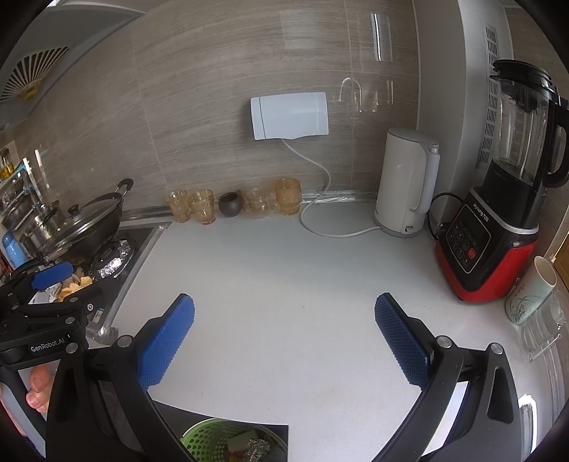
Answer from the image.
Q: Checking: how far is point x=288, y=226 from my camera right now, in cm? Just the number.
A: 58.9
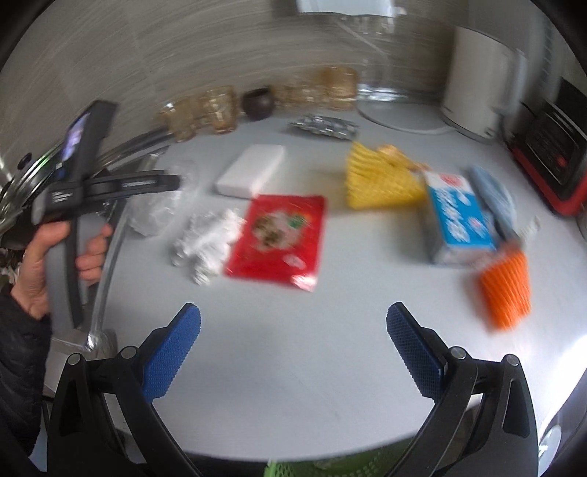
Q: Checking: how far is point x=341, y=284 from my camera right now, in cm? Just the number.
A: 20.9
